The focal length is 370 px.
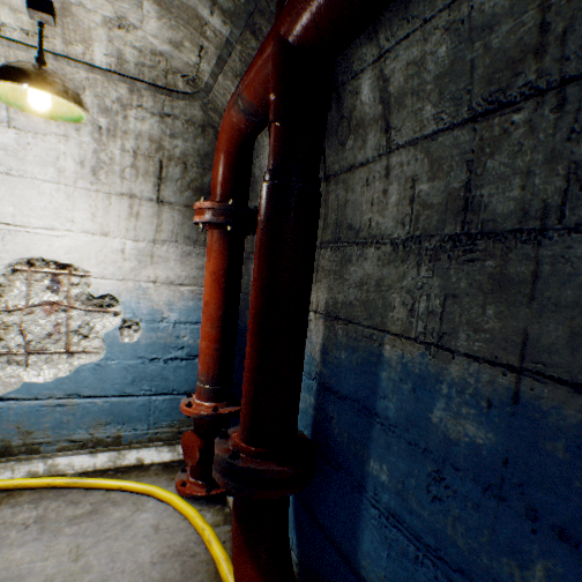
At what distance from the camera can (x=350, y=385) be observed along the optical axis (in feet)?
5.07

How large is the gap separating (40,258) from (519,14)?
3.15 metres

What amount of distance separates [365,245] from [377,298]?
9.6 inches

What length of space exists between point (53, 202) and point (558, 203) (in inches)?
125

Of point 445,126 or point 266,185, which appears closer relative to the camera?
point 445,126

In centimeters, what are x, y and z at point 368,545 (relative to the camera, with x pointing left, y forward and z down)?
(-30, 133, 98)

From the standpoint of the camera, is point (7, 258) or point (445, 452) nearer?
point (445, 452)

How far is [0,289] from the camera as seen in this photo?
9.31 ft

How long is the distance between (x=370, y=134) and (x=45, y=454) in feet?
10.9

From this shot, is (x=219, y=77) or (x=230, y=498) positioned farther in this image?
(x=230, y=498)

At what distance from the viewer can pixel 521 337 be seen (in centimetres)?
88

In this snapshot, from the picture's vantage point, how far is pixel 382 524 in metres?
1.27

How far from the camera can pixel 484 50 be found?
3.37 ft

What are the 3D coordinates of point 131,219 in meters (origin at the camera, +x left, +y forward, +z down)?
(1.27, 3.14, -0.55)

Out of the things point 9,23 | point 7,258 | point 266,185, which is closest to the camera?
point 266,185

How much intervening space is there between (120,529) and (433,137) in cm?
287

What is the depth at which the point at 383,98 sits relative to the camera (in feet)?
4.67

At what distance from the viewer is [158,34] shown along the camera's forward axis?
232 centimetres

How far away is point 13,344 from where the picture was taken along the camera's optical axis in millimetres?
2879

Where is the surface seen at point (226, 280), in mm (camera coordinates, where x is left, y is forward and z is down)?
(456, 2760, -69)

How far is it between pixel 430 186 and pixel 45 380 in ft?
10.2

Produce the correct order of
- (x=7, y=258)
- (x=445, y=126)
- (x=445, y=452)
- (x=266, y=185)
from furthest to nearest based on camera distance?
(x=7, y=258) → (x=266, y=185) → (x=445, y=126) → (x=445, y=452)

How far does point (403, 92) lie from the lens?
1326mm
